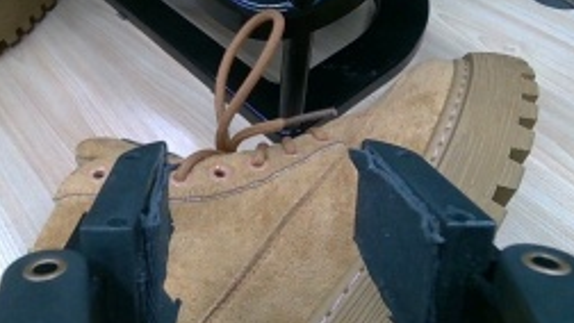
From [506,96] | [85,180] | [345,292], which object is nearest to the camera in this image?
[345,292]

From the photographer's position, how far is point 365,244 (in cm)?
10.4

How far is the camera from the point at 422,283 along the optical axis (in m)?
0.080

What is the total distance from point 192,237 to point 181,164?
0.110 ft

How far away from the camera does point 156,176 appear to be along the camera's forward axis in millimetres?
90

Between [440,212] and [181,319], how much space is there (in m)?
0.114

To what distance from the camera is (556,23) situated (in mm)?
425

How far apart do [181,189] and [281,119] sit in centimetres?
12.1

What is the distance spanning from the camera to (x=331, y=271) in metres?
0.174

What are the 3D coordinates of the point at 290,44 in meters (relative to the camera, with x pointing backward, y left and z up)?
(-0.271, -0.001, 0.064)

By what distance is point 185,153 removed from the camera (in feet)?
1.051

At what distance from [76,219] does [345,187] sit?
0.102 meters

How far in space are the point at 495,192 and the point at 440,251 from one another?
12.1 centimetres

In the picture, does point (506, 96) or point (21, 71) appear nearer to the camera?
point (506, 96)

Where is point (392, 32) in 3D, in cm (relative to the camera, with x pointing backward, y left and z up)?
(-38.6, -7.9, 9.8)

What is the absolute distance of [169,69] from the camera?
1.209 feet

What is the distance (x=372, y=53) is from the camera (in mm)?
372

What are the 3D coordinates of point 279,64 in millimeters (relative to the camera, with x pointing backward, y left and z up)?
(-371, 7, 72)

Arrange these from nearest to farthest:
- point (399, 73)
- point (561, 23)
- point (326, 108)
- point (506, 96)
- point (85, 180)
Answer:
point (85, 180) < point (506, 96) < point (326, 108) < point (399, 73) < point (561, 23)

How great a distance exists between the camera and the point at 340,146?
212 mm

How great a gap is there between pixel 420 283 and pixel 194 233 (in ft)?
0.392

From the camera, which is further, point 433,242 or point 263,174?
point 263,174

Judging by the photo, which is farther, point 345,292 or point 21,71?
point 21,71
